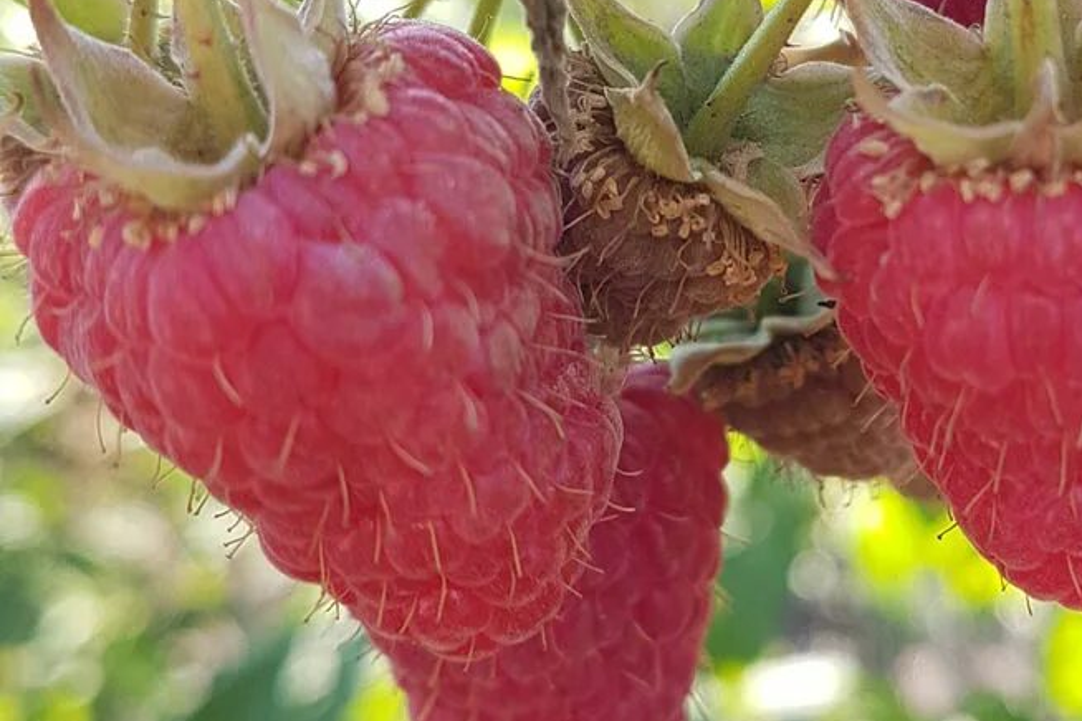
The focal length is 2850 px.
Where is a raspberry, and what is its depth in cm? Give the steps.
Position in the image: (358, 348)
Edge pixels: (67, 164), (574, 571)
Size in the image = √((574 − 67)² + (571 − 164)²) = 650 px
Real size ≈ 2.4 cm
Distance from the camera = focal length × real size ÷ size in the image = 2850 × 2.4 ÷ 650 = 10.5 cm
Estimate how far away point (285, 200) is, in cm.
10.5
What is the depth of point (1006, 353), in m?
0.106
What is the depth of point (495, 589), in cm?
11.3
